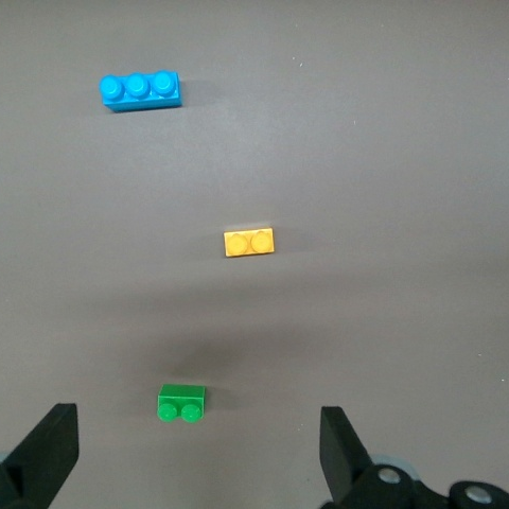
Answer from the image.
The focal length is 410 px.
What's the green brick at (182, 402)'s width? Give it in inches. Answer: 1.7 in
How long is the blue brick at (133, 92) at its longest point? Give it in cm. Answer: 9.5 cm
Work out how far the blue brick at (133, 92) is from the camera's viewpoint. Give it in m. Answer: 0.489 m
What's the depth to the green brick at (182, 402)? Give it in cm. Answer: 56.0 cm
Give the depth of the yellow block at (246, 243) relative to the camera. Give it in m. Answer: 0.528 m
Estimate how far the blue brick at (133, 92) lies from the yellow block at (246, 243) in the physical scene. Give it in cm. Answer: 22.9 cm
